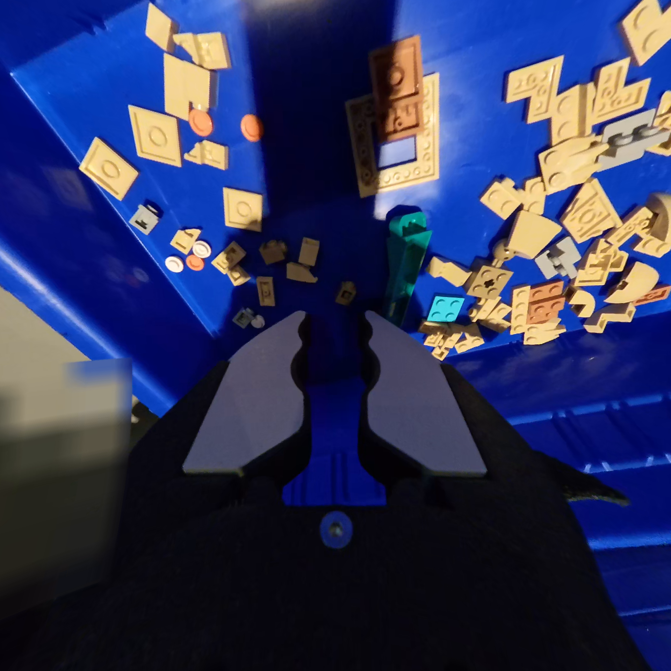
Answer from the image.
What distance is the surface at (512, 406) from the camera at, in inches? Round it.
6
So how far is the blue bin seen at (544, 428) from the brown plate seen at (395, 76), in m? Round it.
0.16
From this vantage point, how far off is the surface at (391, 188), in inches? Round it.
5
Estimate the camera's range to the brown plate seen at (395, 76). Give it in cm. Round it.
9
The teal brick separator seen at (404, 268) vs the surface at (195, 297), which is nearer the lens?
teal brick separator seen at (404, 268)
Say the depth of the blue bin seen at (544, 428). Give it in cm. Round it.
14
